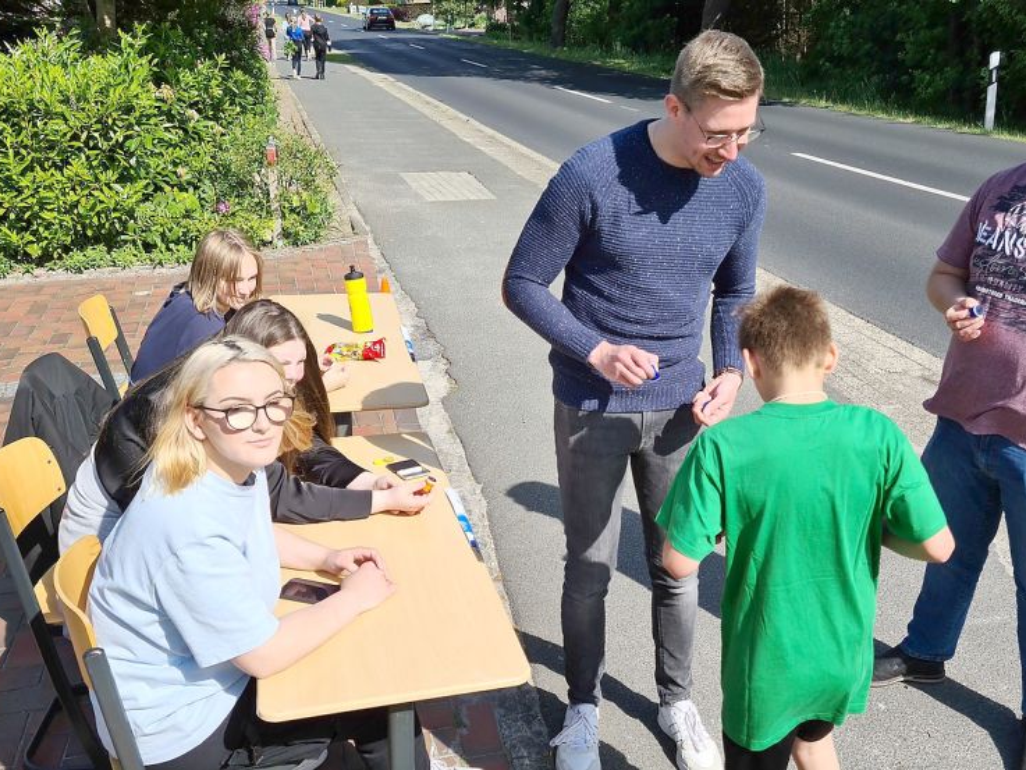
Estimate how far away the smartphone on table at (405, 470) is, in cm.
318.4
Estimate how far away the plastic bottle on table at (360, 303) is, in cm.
452.3
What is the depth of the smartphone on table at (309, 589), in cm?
254.1
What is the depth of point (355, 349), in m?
4.273
